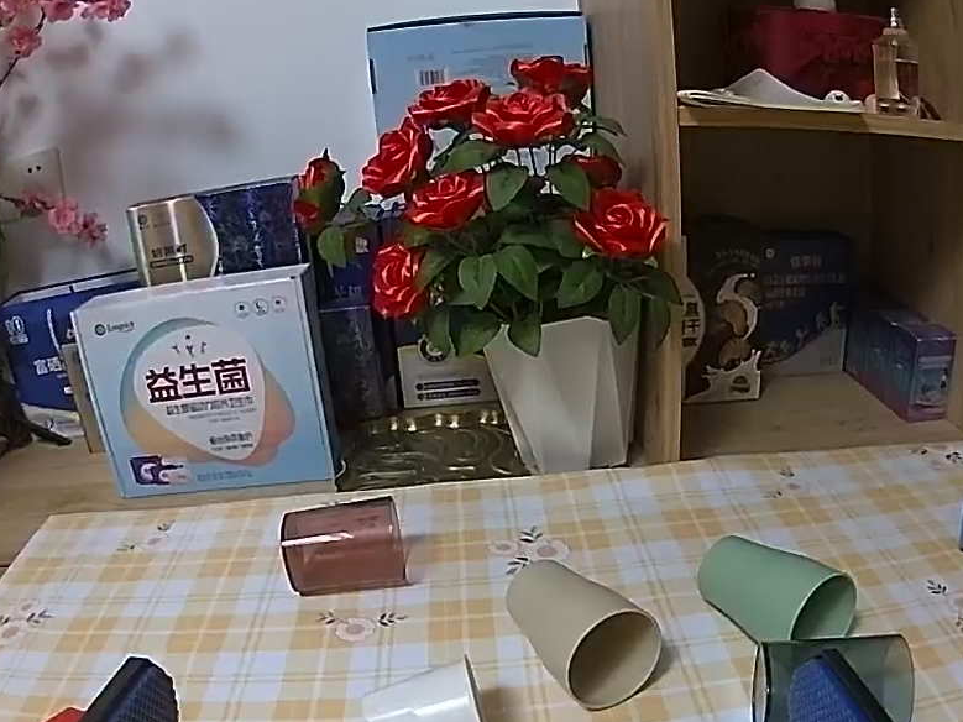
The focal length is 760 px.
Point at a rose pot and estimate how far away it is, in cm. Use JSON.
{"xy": [569, 397], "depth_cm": 75.0}
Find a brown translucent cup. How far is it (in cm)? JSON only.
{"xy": [335, 548], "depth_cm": 58.9}
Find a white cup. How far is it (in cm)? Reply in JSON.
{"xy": [424, 721], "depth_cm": 41.0}
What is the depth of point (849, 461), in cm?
74.3
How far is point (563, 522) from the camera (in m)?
0.69
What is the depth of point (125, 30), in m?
0.89
